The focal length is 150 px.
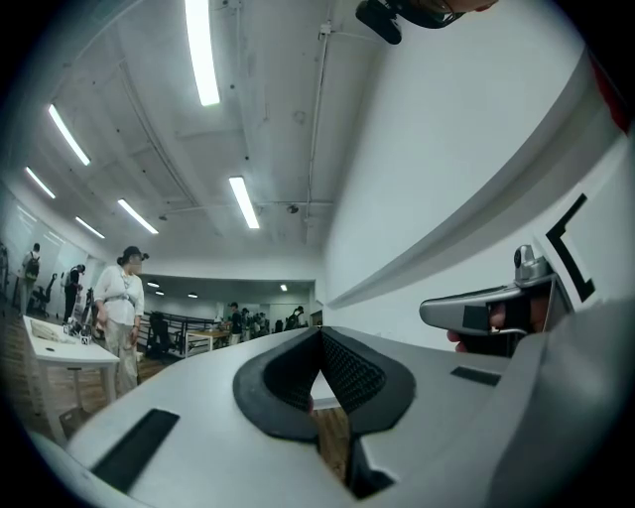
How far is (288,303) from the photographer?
204.74 inches

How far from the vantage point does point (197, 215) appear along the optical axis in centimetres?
302.3

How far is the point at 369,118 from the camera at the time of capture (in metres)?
1.066

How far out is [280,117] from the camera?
1414mm

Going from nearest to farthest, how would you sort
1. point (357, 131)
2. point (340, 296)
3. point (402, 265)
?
point (402, 265) → point (357, 131) → point (340, 296)

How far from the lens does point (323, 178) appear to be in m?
2.137

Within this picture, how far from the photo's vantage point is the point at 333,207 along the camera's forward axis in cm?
252.5

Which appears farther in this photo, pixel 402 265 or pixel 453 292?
pixel 402 265

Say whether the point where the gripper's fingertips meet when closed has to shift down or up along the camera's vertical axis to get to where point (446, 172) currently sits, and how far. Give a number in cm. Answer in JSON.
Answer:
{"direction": "up", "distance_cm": 39.9}

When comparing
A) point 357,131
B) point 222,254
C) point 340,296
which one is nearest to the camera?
point 357,131

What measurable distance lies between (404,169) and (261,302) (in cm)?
556.7

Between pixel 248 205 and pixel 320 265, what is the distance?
2.230 meters

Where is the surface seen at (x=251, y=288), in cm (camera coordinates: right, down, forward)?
(-251.7, 132.1, 522.3)

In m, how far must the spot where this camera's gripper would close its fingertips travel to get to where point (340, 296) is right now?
2.209

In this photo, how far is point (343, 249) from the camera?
6.567ft

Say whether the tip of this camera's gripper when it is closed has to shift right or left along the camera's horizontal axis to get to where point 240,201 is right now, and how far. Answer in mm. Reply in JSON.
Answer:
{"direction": "left", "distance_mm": 1174}

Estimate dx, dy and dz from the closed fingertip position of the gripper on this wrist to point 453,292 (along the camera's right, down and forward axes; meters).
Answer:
(0.680, 0.149, 0.492)

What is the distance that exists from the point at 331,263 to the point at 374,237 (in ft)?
5.213

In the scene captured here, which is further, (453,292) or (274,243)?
(274,243)

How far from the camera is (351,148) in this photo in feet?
5.151

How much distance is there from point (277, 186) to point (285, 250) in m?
1.770

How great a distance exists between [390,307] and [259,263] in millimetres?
3173

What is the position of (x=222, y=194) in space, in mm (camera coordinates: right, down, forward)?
(-1861, -1119, 2502)

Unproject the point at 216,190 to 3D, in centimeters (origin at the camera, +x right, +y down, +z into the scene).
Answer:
(-193.8, -117.2, 240.1)

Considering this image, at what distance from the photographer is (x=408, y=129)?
653 millimetres

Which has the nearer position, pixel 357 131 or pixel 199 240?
pixel 357 131

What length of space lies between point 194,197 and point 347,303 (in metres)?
3.530
